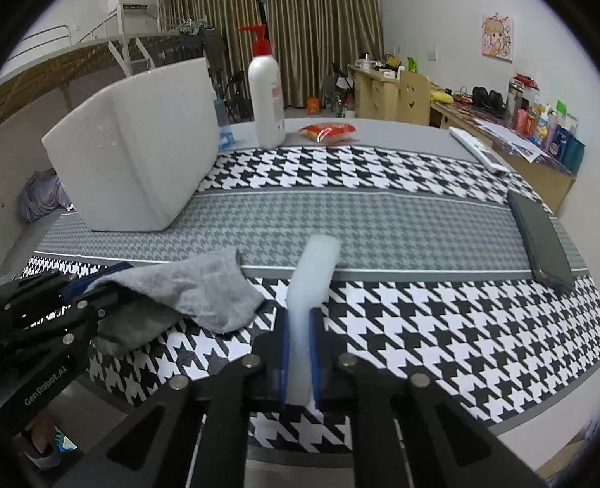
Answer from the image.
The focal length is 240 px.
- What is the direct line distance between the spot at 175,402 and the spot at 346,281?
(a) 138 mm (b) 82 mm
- a
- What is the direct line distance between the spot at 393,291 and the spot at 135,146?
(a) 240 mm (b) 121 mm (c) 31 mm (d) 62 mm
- a
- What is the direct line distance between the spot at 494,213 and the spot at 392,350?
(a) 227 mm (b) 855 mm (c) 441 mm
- a
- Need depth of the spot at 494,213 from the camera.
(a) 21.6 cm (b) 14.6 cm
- a
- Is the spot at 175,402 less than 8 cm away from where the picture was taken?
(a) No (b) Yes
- b
